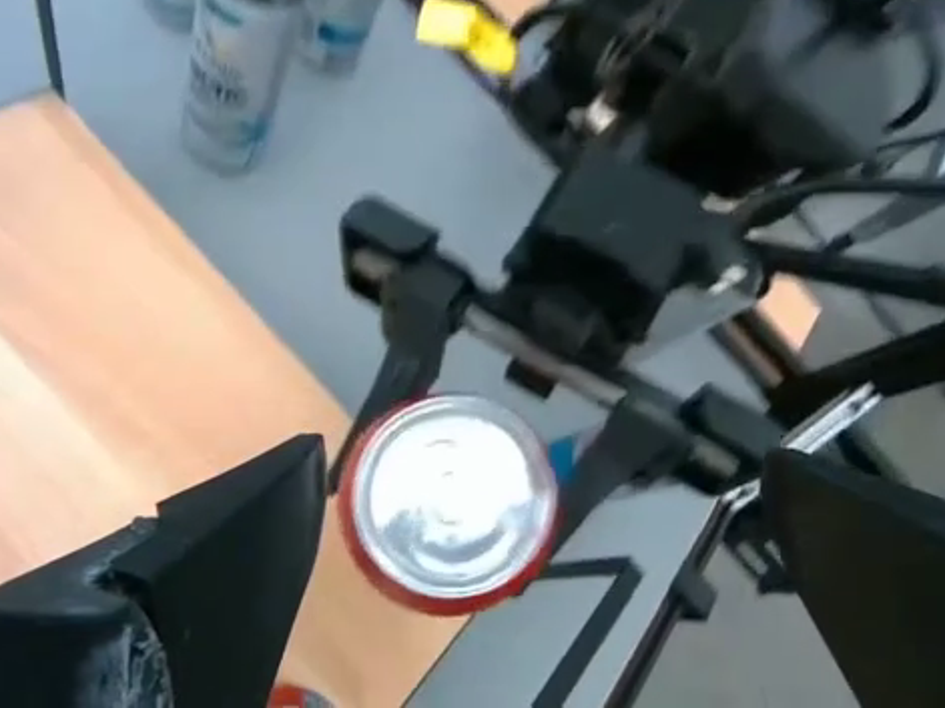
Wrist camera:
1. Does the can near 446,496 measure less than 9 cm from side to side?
Yes
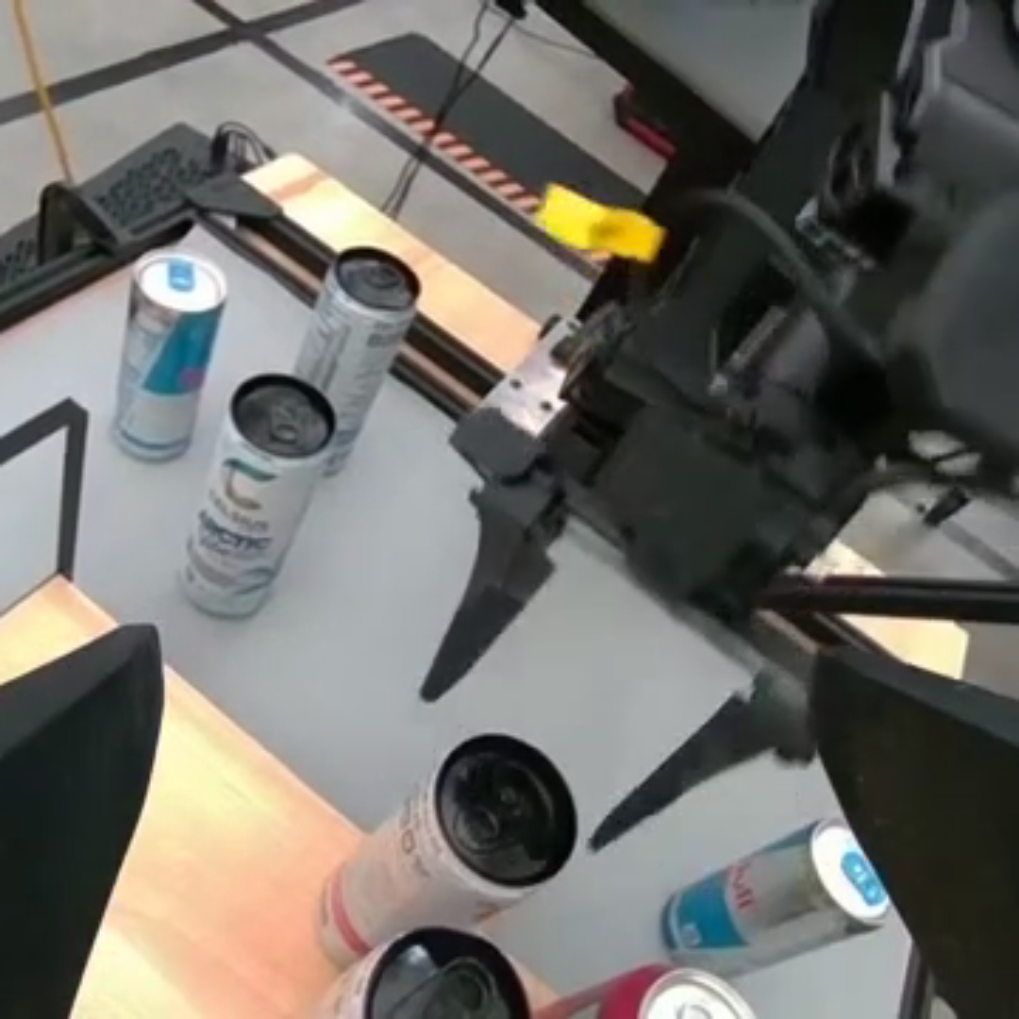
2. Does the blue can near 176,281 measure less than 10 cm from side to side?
Yes
